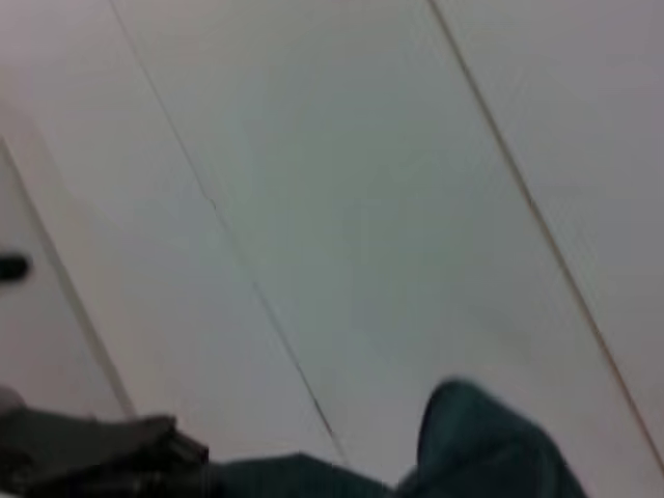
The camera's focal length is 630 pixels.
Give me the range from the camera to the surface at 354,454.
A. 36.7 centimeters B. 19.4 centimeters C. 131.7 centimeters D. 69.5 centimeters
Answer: D
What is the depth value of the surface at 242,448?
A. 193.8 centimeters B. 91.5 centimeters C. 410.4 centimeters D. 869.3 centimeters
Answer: B
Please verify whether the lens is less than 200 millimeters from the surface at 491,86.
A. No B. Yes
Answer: A
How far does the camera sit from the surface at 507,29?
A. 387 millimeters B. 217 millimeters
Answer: A
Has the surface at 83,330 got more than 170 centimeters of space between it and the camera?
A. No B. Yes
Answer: A
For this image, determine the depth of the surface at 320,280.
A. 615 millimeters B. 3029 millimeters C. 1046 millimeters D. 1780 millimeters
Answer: A
